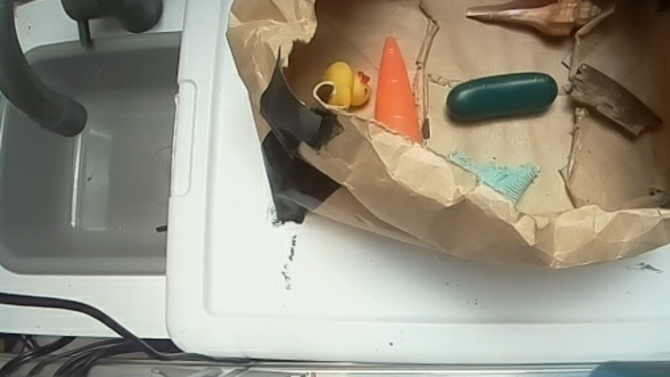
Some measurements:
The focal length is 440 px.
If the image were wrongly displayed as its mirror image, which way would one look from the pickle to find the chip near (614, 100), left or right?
left
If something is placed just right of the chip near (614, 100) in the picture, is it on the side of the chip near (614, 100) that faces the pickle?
no
